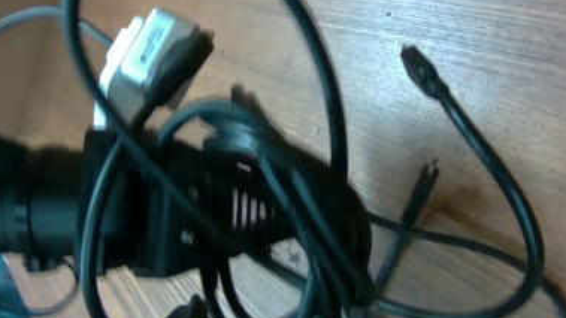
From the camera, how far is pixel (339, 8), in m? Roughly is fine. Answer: Around 0.36 metres
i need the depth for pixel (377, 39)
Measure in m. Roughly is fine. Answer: Around 0.34 metres
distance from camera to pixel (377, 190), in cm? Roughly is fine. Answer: Around 32 centimetres
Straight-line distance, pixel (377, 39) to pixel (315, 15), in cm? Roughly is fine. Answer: Around 7 centimetres
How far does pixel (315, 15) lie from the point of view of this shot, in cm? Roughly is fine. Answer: Around 38 centimetres
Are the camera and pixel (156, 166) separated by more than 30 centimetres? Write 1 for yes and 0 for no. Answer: 0
